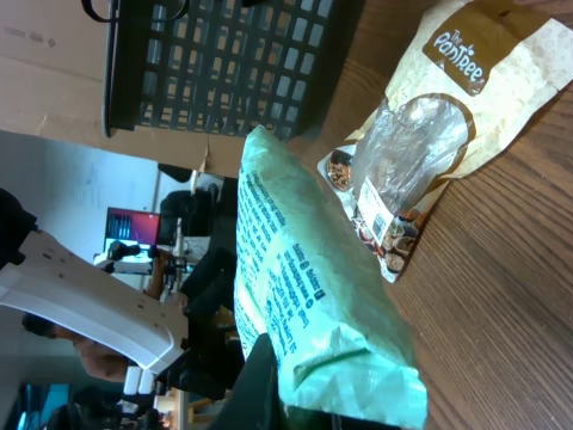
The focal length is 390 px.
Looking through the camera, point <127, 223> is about three hundred thirty-nine centimetres away.
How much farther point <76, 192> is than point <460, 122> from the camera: three hundred thirteen centimetres.
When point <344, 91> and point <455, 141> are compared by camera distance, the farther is point <344, 91>.
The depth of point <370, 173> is thirty-three centimetres.
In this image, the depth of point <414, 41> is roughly thirty centimetres.
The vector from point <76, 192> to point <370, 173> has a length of three hundred fifty-seven centimetres.
